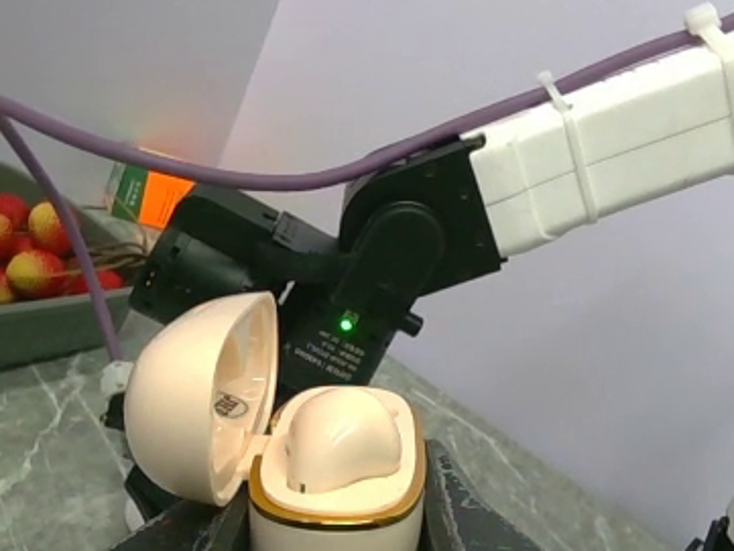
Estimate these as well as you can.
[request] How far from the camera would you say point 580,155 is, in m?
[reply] Roughly 0.341 meters
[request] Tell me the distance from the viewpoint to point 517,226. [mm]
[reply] Roughly 345 millimeters
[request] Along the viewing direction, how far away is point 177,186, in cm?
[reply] Roughly 91.0 centimeters
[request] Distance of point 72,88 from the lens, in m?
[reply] Roughly 0.846 meters
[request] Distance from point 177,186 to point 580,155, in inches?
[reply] Roughly 25.4 inches
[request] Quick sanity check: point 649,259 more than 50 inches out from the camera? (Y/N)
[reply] N
